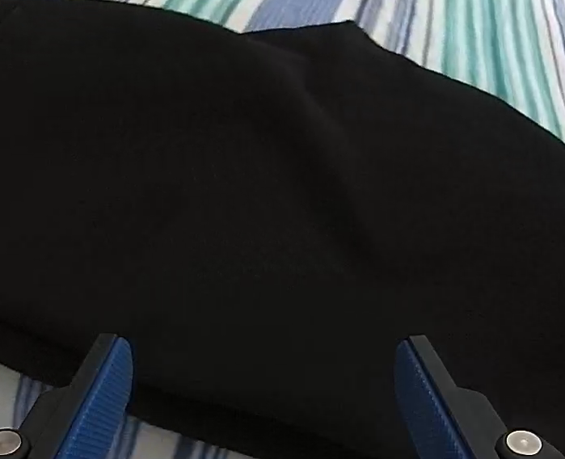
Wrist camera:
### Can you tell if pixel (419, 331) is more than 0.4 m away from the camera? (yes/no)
No

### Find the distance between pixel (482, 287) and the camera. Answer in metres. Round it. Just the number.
0.19

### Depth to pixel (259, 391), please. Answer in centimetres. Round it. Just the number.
15

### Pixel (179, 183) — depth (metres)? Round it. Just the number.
0.19

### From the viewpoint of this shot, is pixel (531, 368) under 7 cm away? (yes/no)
No

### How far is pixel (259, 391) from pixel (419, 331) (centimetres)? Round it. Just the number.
6

